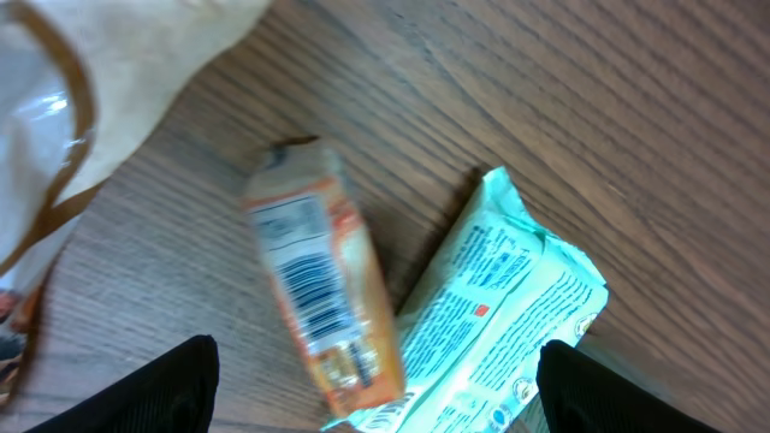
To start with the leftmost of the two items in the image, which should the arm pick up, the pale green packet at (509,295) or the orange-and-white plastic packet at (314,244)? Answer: the orange-and-white plastic packet
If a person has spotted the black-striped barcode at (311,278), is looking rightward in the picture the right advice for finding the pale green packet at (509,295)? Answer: yes
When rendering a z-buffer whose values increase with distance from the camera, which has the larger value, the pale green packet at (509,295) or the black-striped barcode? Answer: the pale green packet
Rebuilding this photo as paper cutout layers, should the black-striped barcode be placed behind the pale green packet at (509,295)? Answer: no
